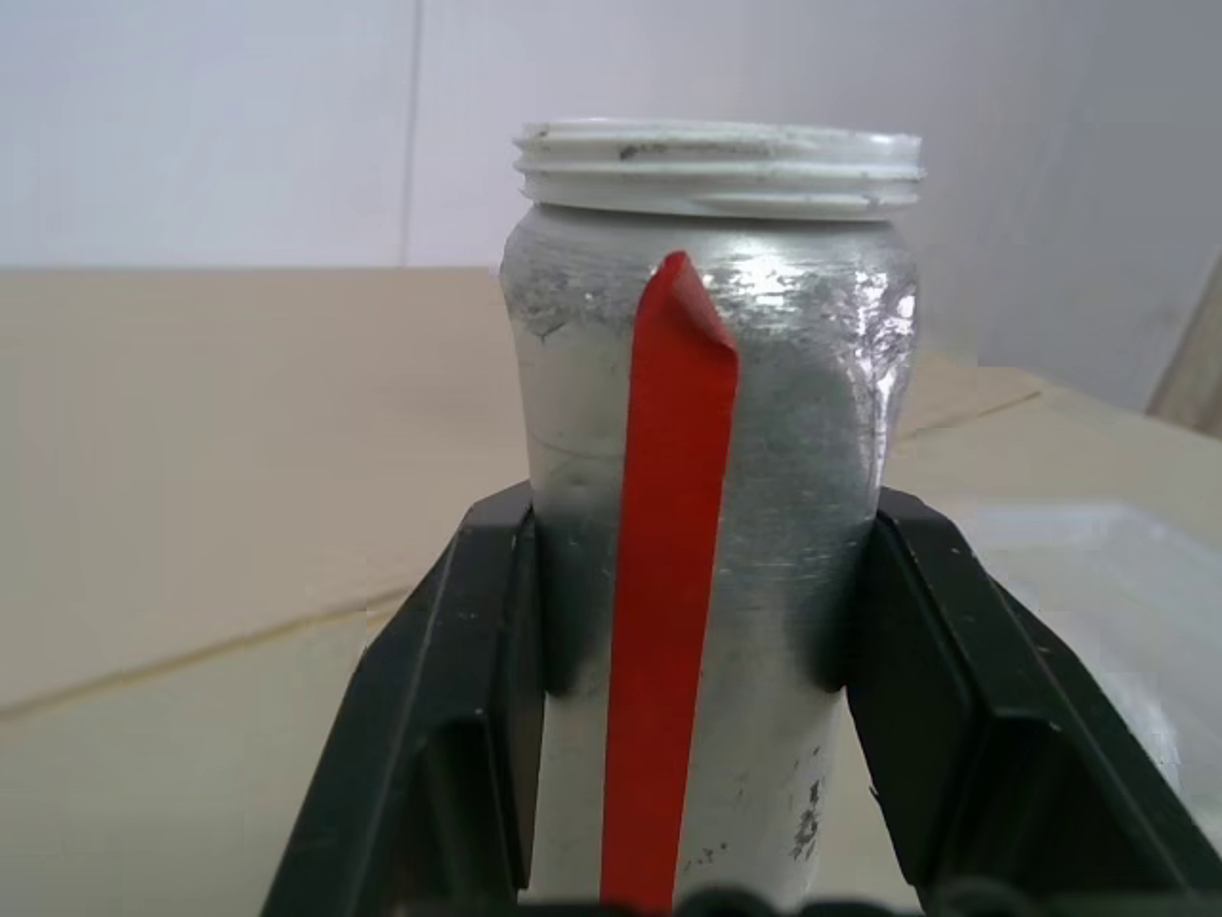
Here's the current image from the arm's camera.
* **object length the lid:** 38 mm
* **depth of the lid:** 65 mm
